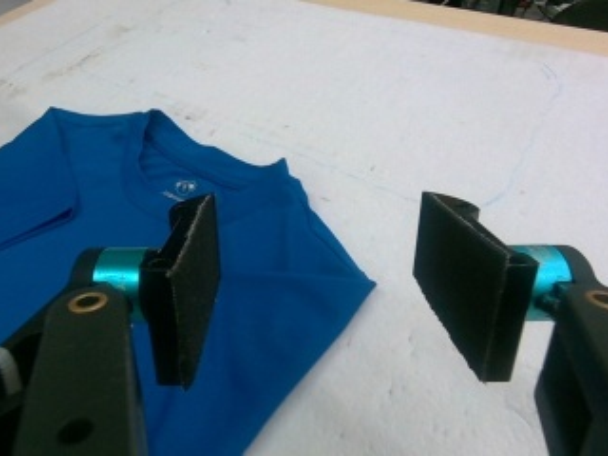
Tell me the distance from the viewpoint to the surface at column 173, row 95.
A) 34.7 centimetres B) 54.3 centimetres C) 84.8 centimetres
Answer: A) 34.7 centimetres
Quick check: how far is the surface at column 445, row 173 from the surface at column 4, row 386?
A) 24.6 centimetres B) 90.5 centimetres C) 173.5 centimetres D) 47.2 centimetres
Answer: A) 24.6 centimetres
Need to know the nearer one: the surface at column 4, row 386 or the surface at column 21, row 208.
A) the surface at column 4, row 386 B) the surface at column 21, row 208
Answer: A) the surface at column 4, row 386
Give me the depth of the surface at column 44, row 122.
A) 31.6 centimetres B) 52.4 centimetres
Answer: A) 31.6 centimetres
